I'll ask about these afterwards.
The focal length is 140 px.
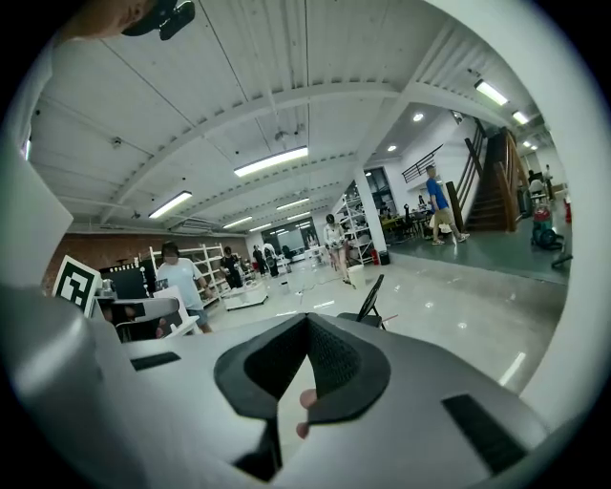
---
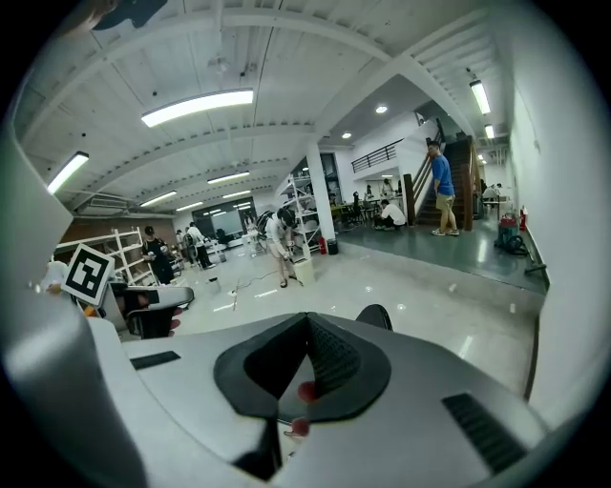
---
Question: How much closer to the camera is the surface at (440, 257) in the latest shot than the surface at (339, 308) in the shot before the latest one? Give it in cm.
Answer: 60 cm

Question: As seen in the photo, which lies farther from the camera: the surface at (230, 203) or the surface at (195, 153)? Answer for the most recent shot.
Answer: the surface at (230, 203)

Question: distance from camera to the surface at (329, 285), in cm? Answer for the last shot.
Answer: 206 cm

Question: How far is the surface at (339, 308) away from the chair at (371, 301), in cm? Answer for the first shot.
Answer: 152 cm

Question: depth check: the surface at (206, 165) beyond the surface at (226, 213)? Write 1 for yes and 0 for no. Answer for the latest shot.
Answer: 0

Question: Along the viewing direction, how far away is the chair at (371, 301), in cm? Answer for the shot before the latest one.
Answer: 71 cm

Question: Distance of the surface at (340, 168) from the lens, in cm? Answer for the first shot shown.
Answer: 386 cm

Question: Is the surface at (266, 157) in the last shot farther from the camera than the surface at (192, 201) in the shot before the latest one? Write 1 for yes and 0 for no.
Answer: 1

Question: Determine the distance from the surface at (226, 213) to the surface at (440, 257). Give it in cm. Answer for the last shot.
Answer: 543 cm

